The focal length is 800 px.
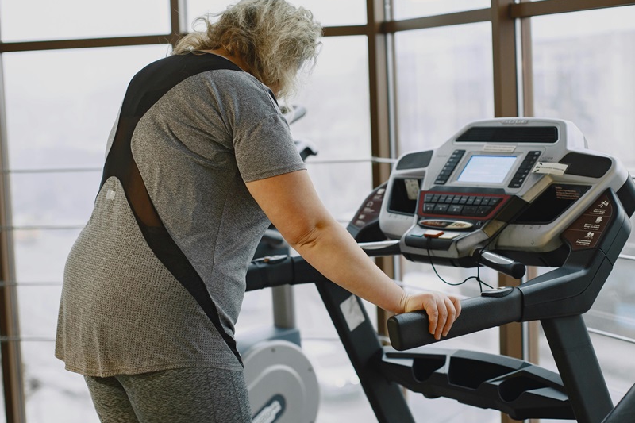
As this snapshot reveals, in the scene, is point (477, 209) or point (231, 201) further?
point (477, 209)

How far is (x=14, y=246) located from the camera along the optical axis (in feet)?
13.2

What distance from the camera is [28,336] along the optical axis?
406cm

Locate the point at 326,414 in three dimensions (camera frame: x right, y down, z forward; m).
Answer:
(0.04, 0.99, 3.88)

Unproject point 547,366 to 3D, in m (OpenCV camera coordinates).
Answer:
(0.87, 0.58, 2.98)

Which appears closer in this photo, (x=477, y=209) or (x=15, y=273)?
(x=477, y=209)

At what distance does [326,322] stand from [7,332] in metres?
1.56

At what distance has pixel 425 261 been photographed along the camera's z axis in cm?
192

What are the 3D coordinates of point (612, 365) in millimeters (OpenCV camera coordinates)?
(1020, 533, 2722)

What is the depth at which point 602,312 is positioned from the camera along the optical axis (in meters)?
2.74

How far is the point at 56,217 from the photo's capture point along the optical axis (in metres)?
3.98

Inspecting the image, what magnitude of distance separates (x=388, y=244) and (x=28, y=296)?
2591 millimetres

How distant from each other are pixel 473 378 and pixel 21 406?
283cm

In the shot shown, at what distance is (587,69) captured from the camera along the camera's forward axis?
2.77m

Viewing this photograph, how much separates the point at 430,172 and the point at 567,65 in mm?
1054

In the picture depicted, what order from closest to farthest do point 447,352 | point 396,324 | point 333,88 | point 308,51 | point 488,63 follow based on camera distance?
point 396,324
point 308,51
point 447,352
point 488,63
point 333,88

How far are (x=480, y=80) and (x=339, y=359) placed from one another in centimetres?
151

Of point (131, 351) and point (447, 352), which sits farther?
point (447, 352)

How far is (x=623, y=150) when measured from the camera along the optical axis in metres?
2.66

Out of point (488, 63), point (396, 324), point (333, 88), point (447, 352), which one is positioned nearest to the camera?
point (396, 324)

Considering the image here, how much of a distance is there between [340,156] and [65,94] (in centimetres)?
138

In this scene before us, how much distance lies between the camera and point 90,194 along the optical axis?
13.0 feet

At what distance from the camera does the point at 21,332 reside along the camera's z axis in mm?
4078
